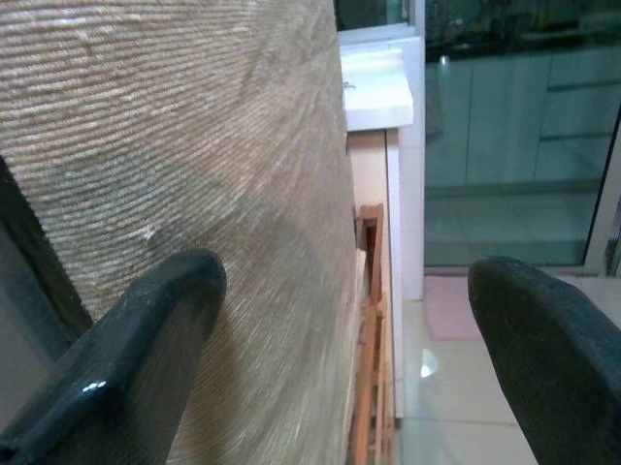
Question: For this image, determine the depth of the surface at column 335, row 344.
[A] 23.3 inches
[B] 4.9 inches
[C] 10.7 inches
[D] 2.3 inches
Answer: C

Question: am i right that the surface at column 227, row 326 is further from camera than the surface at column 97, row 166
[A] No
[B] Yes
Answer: B

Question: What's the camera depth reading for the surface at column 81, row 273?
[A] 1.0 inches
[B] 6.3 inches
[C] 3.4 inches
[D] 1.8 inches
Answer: C

